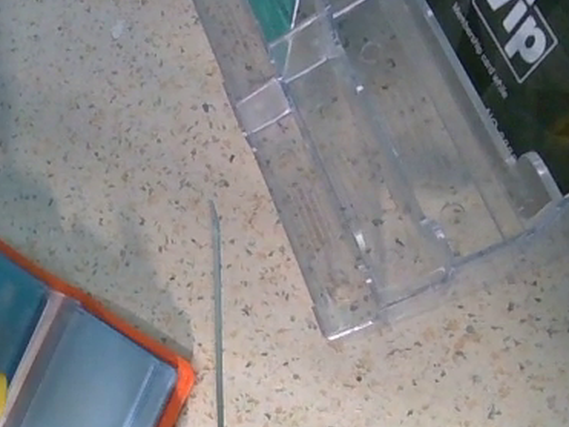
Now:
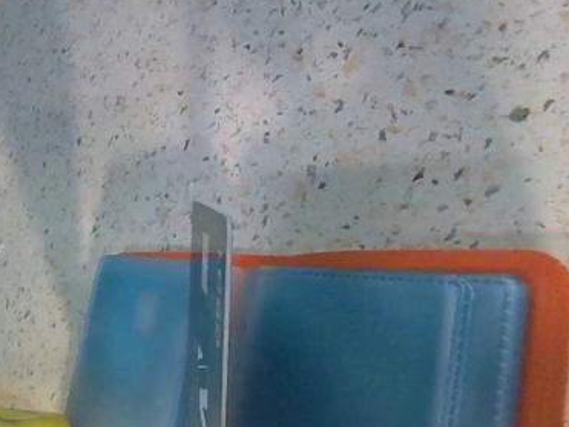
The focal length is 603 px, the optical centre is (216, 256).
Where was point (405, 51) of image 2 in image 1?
[178, 206]
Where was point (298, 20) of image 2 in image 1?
[127, 154]
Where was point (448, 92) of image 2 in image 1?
[192, 240]
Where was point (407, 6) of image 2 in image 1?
[183, 180]
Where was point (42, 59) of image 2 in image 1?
out of view
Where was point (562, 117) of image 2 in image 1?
[231, 274]
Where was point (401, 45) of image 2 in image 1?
[176, 201]
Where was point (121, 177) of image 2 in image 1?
[1, 203]
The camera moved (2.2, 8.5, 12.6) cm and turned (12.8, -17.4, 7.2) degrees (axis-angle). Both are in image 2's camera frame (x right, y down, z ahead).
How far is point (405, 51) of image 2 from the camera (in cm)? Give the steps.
Match in image 1: (178, 206)
Lens distortion: small
Corrected for the turn = (178, 206) rotated by (-12.8, 17.4, -7.2) degrees = (367, 336)
Disparity in y = 336 − 51 = 285 px
Pixels from centre = 336 − 256 = 80 px
Depth = (focal length × move down − pixels from centre × move ahead) ÷ disparity = (603 × 8.5 − 80 × 12.6) ÷ 285 = (5125.5 − 1008) ÷ 285 = 4117.5 ÷ 285 = 14.4 cm
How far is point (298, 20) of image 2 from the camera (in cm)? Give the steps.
Match in image 1: (127, 154)
Lens distortion: small
Corrected for the turn = (127, 154) rotated by (-12.8, 17.4, -7.2) degrees = (308, 291)
Disparity in y = 291 − 20 = 271 px
Pixels from centre = 291 − 256 = 35 px
Depth = (focal length × move down − pixels from centre × move ahead) ÷ disparity = (603 × 8.5 − 35 × 12.6) ÷ 271 = (5125.5 − 441) ÷ 271 = 4684.5 ÷ 271 = 17.3 cm
